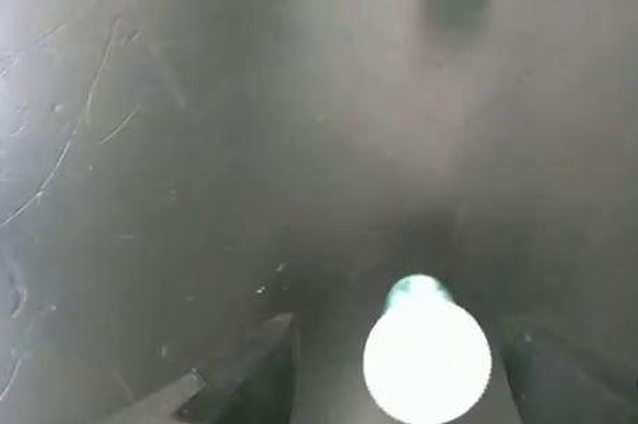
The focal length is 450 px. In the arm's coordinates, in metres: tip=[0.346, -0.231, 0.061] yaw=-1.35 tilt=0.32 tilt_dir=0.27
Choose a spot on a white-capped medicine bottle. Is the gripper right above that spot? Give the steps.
White-capped medicine bottle: pixel (426, 366)
Spot straight below the gripper: (403, 333)
Gap right in the picture ≈ 0.002 m
Gap up in the picture ≈ -0.003 m
Picture right, in the arm's axes = (cos(yaw), sin(yaw)) = (cos(-1.35), sin(-1.35)) = (0.219, -0.976)
Picture up, in the arm's axes = (-sin(yaw), cos(yaw)) = (0.976, 0.219)
Move = gap right · picture right + gap up · picture up = 0.002 · (0.219, -0.976) + (-0.003) · (0.976, 0.219) = (-0.002, -0.003) m
New position = tip + move = (0.346, -0.231) + (-0.002, -0.003) = (0.344, -0.234) m
Length of the move = √((-0.002)² + (-0.003)²) = 0.004 m
Lined up (within 0.02 m)? 0.004 < 0.02, so yes
